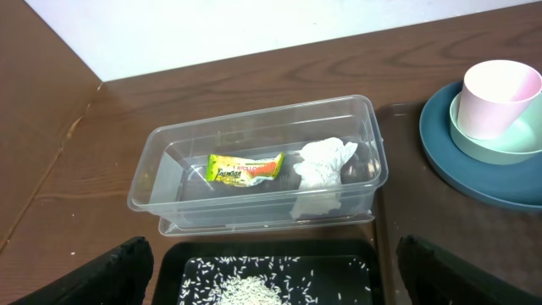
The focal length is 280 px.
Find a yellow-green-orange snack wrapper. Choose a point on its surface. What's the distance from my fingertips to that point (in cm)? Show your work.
Where the fingertips would meet: at (269, 250), depth ~ 9.5 cm
Yellow-green-orange snack wrapper: at (240, 172), depth ~ 42.6 cm
Ahead = object depth - fingertip depth = 42.6 - 9.5 = 33.1 cm
Right of the fingertips ~ -4.9 cm
Down from the fingertips ~ -0.4 cm
Distance = sqrt(ahead**2 + right**2 + down**2) = sqrt(33.1**2 + (-4.9)**2 + (-0.4)**2) = 33.5 cm
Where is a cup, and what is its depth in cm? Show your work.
Pixel: (503, 81)
Edges: (466, 71), (516, 117)
Apparent span = sqrt((516 - 466)**2 + (117 - 71)**2) = 68 px
Actual span ~ 7.7 cm
Distance from the camera = focal length * actual span / apparent span = 280 * 7.7 / 68 = 31.7 cm
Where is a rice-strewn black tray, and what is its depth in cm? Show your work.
Pixel: (332, 259)
Edges: (160, 272), (378, 271)
Apparent span = sqrt((378 - 160)**2 + (272 - 271)**2) = 218 px
Actual span ~ 27.9 cm
Distance from the camera = focal length * actual span / apparent span = 280 * 27.9 / 218 = 35.8 cm
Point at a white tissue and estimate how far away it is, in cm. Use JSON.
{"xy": [326, 155], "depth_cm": 39.4}
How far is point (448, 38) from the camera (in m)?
0.51
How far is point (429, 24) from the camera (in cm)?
54.6
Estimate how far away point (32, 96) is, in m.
0.57
